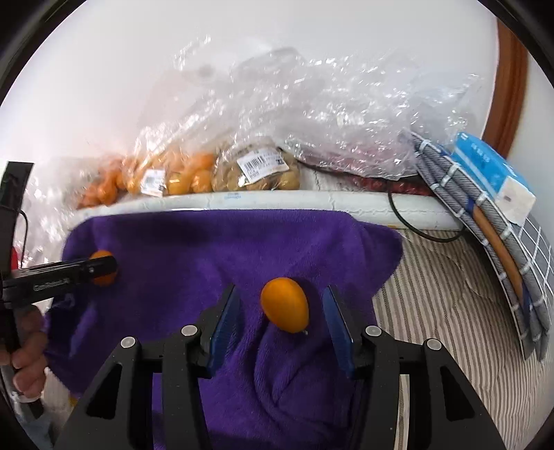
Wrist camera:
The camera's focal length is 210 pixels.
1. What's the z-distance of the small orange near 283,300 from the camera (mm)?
Somewhere near 139 millimeters.
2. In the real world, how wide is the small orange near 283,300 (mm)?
I'd say 32 millimeters.
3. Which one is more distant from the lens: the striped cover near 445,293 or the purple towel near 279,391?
The striped cover lies farther out.
